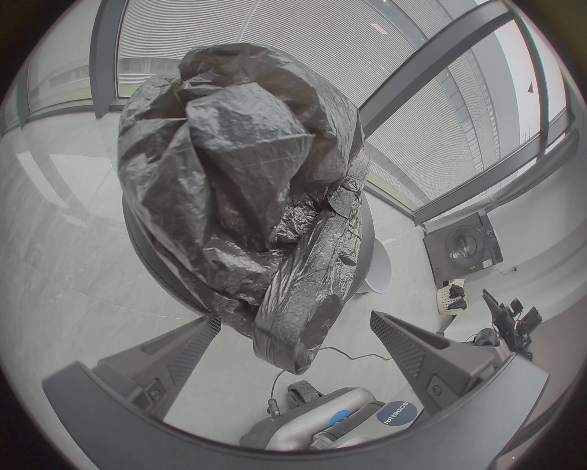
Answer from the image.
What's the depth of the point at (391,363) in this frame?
About 69.8 cm.
